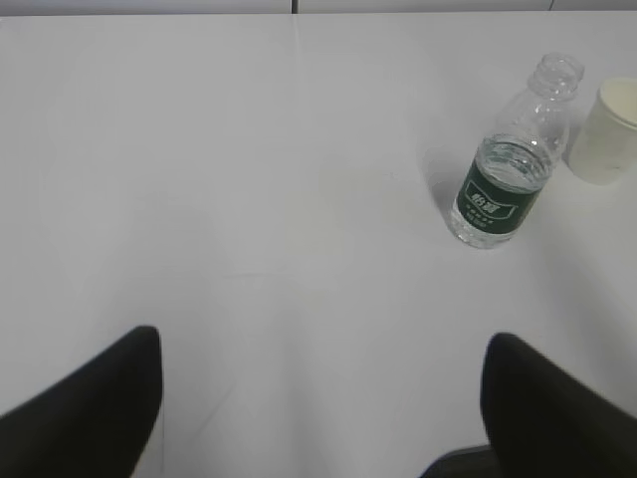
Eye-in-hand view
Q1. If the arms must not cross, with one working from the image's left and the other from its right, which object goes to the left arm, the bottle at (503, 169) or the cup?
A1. The bottle.

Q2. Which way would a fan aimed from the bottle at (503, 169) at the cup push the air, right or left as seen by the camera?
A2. Right.

